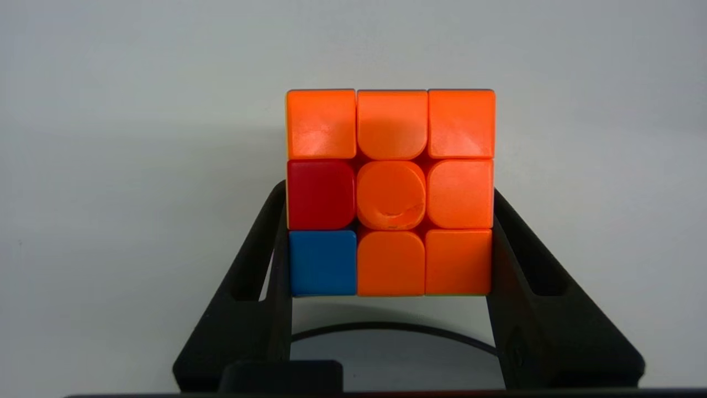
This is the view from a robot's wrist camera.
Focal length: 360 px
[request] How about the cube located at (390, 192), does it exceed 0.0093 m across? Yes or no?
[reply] Yes
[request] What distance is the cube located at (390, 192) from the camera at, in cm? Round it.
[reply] I'd estimate 10 cm.
